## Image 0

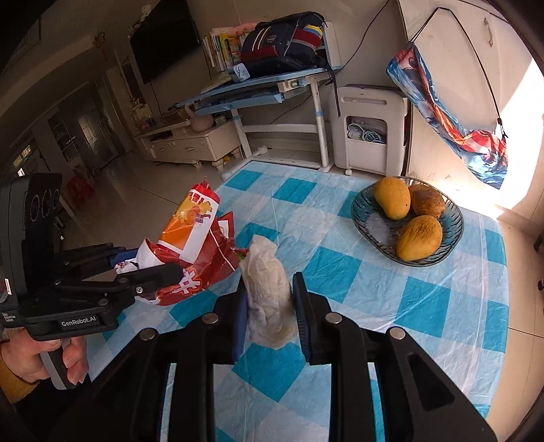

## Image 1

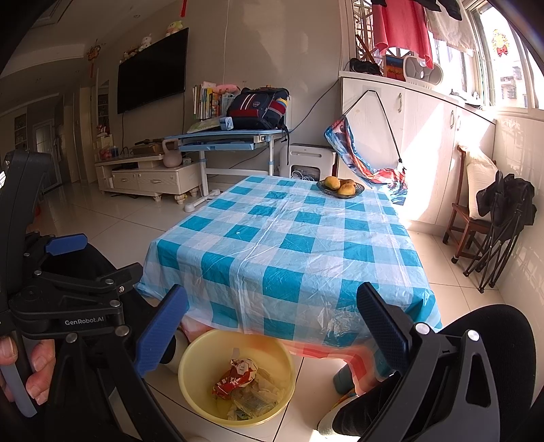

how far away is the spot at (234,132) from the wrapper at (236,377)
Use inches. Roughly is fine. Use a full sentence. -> Measured point to point, the wrapper at (236,377) and the spot at (234,132) are 44 inches apart.
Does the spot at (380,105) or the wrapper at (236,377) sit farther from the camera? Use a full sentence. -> Of the spot at (380,105) and the wrapper at (236,377), the one with the larger depth is the spot at (380,105).
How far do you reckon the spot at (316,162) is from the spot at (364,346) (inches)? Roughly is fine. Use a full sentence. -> The Euclidean distance from the spot at (316,162) to the spot at (364,346) measures 46 inches.
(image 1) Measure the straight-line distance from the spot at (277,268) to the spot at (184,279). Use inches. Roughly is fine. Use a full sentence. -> From the spot at (277,268) to the spot at (184,279) it is 7 inches.
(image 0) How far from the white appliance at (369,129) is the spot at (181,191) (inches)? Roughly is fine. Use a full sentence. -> From the spot at (181,191) to the white appliance at (369,129) it is 50 inches.
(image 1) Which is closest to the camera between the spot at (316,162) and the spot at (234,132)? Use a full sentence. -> The nearer to the camera, of the spot at (316,162) and the spot at (234,132), is the spot at (234,132).
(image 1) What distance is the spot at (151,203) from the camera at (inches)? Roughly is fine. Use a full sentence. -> From where the picture was taken, the spot at (151,203) is about 67 inches away.
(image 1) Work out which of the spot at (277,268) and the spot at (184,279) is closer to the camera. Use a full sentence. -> Of the spot at (184,279) and the spot at (277,268), the one nearer the lens is the spot at (277,268).
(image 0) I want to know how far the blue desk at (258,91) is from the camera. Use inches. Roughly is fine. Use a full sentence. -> Seen from the camera, the blue desk at (258,91) lies at a depth of 31 inches.
